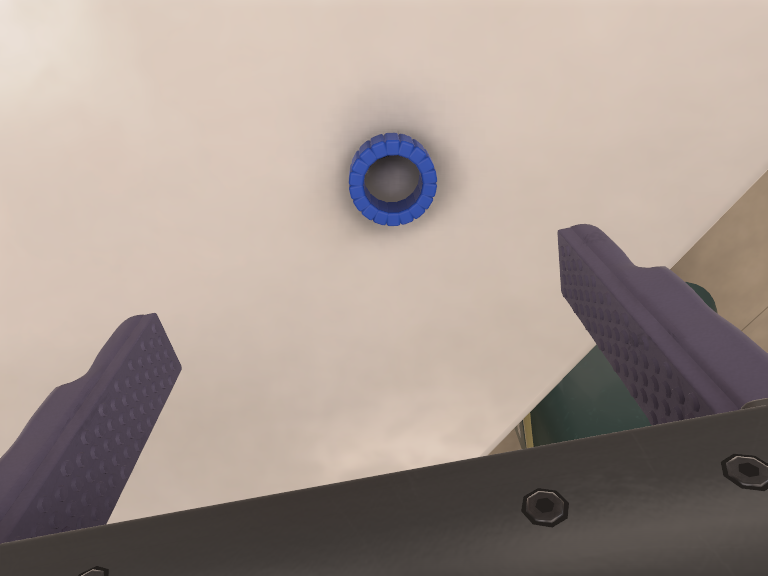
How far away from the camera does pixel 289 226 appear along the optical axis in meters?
0.286

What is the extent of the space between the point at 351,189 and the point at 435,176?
40mm

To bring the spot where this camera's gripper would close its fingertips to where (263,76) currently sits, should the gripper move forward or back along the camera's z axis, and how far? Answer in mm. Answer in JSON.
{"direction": "forward", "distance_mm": 99}

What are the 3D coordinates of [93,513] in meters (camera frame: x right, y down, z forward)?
(-0.058, 0.045, 0.108)

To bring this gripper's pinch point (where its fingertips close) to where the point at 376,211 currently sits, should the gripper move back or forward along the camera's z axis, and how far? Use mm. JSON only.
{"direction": "forward", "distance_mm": 112}

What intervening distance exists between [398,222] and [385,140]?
4.0 cm

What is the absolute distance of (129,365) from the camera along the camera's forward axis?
0.132 meters

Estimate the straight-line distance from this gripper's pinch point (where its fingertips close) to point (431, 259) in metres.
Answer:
0.150

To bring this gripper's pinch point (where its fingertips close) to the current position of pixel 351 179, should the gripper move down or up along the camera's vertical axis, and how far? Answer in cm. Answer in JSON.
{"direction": "up", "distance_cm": 5.5}

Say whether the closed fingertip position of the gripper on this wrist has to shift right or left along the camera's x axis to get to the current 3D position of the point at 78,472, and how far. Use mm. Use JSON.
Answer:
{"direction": "left", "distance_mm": 53}

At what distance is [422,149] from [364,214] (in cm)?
4.1

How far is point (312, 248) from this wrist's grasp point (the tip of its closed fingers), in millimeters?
145

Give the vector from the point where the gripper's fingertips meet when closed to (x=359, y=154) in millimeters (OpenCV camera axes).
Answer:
(-5, -66, 101)

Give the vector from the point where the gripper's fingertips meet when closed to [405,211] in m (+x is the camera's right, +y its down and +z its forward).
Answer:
(0.017, -0.041, 0.113)

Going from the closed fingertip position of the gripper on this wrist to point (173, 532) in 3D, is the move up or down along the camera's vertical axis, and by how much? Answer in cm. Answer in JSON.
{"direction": "down", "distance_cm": 2.5}

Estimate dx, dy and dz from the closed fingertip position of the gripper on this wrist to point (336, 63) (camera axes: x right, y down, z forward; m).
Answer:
(-0.015, -0.107, 0.097)

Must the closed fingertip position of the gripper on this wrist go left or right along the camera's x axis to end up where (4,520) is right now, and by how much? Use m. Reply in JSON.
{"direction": "left", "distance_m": 0.057}

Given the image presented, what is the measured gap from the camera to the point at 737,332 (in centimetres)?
9.3

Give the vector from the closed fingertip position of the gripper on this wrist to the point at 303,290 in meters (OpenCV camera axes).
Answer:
(-0.038, -0.003, 0.151)

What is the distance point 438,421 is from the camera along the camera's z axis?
351 mm
